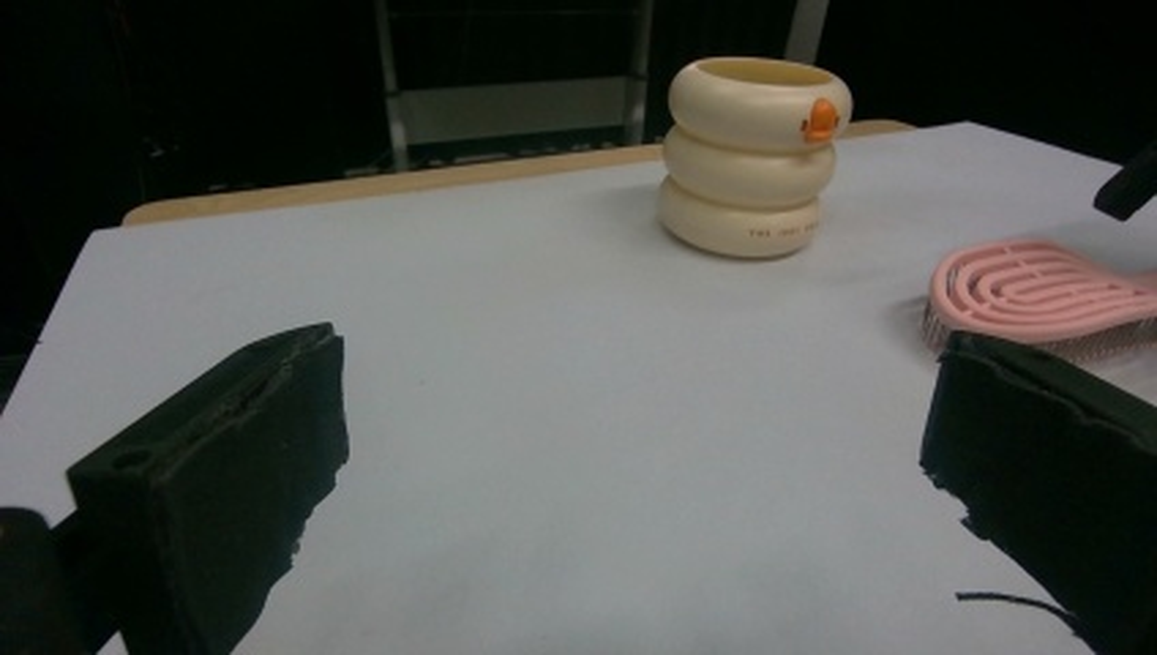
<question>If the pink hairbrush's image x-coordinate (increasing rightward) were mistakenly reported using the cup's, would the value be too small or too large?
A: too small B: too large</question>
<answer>A</answer>
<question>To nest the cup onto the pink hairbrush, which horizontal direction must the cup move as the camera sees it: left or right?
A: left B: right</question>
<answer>B</answer>
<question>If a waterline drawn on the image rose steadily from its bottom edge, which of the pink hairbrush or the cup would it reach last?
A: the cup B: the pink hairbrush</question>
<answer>A</answer>
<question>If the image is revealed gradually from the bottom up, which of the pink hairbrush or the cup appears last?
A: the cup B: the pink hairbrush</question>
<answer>A</answer>
